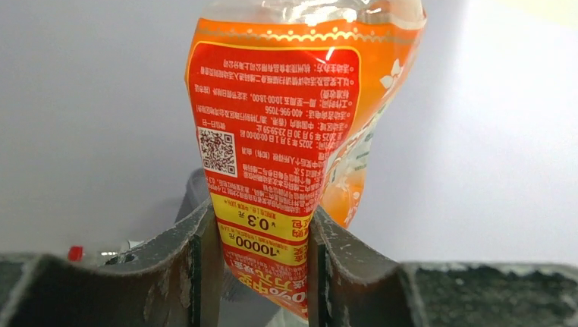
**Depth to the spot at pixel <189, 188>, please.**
About 53.5 centimeters

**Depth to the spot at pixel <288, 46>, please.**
About 8.1 centimeters

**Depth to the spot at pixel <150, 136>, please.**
About 64.5 centimeters

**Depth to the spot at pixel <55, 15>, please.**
About 44.1 centimeters

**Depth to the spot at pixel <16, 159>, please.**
About 50.6 centimeters

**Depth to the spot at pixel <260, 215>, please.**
About 10.6 centimeters

